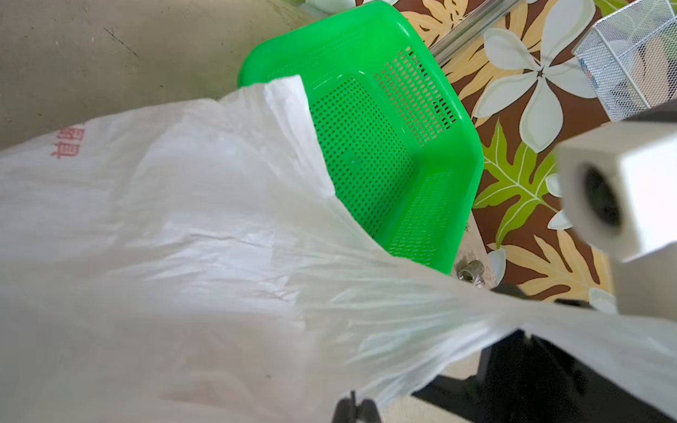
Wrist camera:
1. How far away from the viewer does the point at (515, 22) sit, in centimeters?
69.0 cm
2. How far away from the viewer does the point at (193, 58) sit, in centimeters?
38.0 cm
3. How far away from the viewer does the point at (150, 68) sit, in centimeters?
34.4 cm
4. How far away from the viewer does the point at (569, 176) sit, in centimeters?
12.2 cm
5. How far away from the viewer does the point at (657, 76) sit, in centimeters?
53.0 cm
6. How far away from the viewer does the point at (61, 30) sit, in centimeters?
30.5 cm
